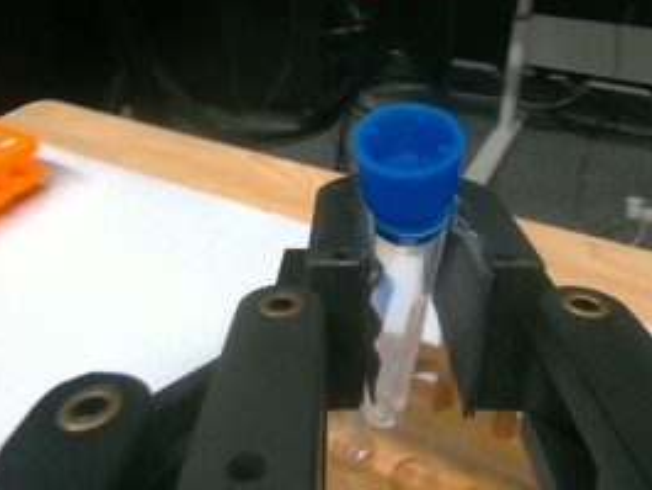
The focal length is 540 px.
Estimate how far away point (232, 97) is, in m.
1.610
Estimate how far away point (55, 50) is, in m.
1.396
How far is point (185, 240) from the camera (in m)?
0.395
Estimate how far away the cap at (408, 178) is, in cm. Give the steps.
Physical size ≈ 2.0 cm
Opposite edges: (408, 104), (408, 240)
Size in the image = 240 − 104 = 136 px
Distance = focal length × physical size / size in the image = 540 × 2.0 / 136 = 7.9 cm
